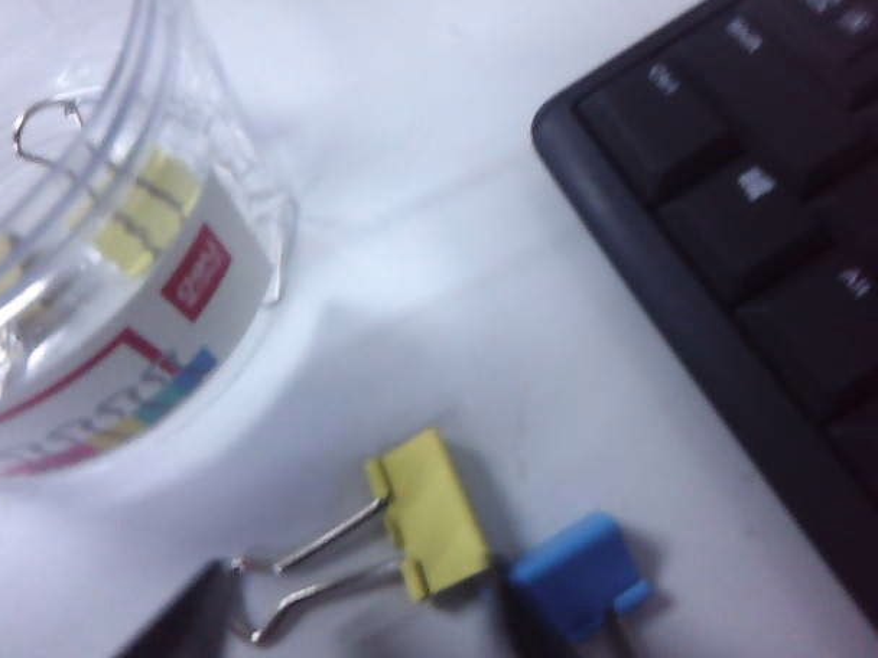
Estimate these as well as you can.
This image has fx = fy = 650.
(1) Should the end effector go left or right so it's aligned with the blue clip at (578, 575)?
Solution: Right.
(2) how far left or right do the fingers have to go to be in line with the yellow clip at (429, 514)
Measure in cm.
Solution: 1.0 centimeters right.
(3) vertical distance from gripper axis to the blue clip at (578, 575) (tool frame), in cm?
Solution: 1.4 centimeters down.
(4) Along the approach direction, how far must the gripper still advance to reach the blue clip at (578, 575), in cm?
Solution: 0.9 centimeters.
